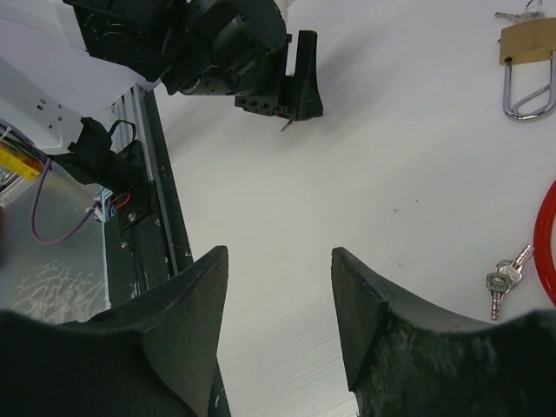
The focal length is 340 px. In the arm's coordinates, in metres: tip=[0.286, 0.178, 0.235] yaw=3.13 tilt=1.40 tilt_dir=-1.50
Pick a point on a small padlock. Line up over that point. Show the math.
Small padlock: at (527, 43)
Spot straight below the gripper: (388, 332)
Offset right in the picture ≈ 0.196 m
Offset up in the picture ≈ 0.279 m
Picture right, in the arm's axes = (cos(yaw), sin(yaw)) = (cos(3.13), sin(3.13)) = (-1.000, 0.012)
Picture up, in the arm's axes = (-sin(yaw), cos(yaw)) = (-0.012, -1.000)
Move = offset right × picture right + offset up × picture up = 0.196 × (-1.000, 0.012) + 0.279 × (-0.012, -1.000) = (-0.199, -0.277) m
New position = tip + move = (0.286, 0.178) + (-0.199, -0.277) = (0.087, -0.099) m
Distance to move = √((-0.199)² + (-0.277)²) = 0.341 m
Lined up to begin with (within 0.02 m)? 0.341 ≥ 0.02, so no
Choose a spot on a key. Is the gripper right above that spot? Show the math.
Key: at (499, 282)
Spot straight below the gripper: (388, 332)
Offset right in the picture ≈ 0.102 m
Offset up in the picture ≈ 0.032 m
Picture right, in the arm's axes = (cos(yaw), sin(yaw)) = (cos(3.13), sin(3.13)) = (-1.000, 0.012)
Picture up, in the arm's axes = (-sin(yaw), cos(yaw)) = (-0.012, -1.000)
Move = offset right × picture right + offset up × picture up = 0.102 × (-1.000, 0.012) + 0.032 × (-0.012, -1.000) = (-0.102, -0.031) m
New position = tip + move = (0.286, 0.178) + (-0.102, -0.031) = (0.184, 0.147) m
Distance to move = √((-0.102)² + (-0.031)²) = 0.107 m
Lined up (within 0.02 m)? 0.107 ≥ 0.02, so no
